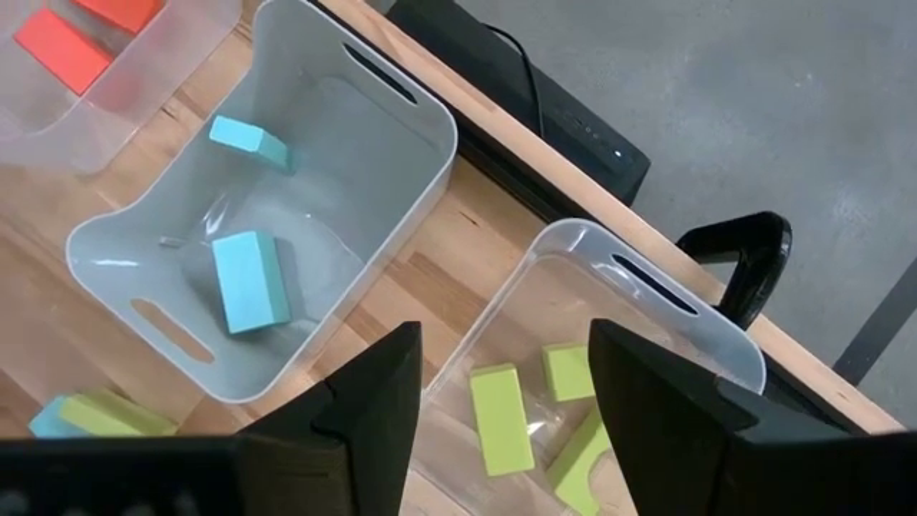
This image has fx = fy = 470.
For the yellow-green block at (502, 423), is its width over 2 inches? Reply YES or NO.
NO

how long is the blue block at (252, 293) actually, not in the image
I need it in inches.
2.4

What is the longest measurement of the yellow-green block at (502, 423) (inches)?
2.5

